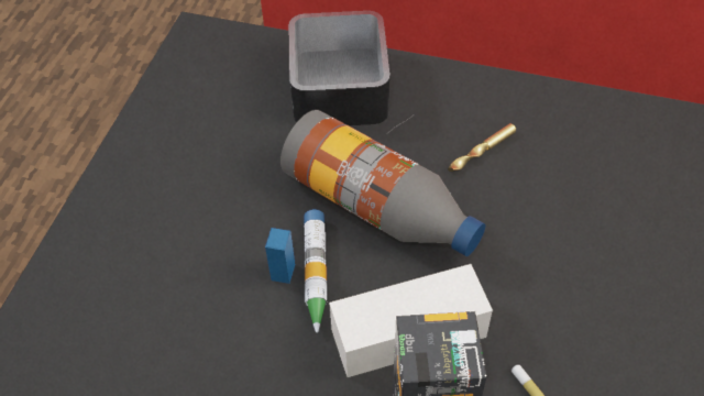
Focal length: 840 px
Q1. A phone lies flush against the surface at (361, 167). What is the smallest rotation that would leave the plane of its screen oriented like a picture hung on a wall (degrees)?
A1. 67

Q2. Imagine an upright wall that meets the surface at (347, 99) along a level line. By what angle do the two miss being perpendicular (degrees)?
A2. 90

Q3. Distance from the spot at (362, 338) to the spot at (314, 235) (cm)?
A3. 12

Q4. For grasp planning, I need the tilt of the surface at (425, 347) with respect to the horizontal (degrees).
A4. 0

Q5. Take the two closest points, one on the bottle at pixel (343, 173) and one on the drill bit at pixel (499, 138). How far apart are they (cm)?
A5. 4

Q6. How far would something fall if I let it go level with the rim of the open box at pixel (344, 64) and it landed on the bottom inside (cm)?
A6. 4

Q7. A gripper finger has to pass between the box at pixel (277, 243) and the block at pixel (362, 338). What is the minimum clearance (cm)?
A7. 5

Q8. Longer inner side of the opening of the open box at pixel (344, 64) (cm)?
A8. 9

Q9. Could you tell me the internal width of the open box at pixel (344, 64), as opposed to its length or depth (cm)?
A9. 8

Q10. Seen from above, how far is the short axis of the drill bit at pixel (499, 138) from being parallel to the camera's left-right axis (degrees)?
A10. 53

